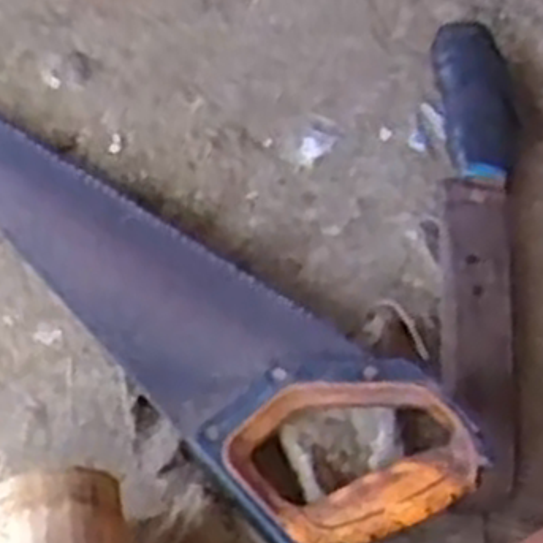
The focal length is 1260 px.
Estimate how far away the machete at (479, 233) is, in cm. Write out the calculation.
Opposite edges: (470, 21), (486, 505)
Physical size ~ 31.8 cm
Apparent size = sqrt((486 - 470)**2 + (505 - 21)**2) = 484 px
Distance from the camera = focal length * physical size / apparent size = 1260 * 31.8 / 484 = 82.8 cm
